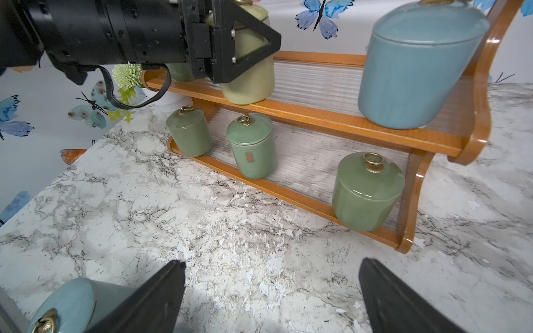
end effector to the cream-yellow canister at (x=251, y=83) axial: 194 mm
lateral gap to the cream-yellow canister at (x=251, y=83): Left by 28 mm
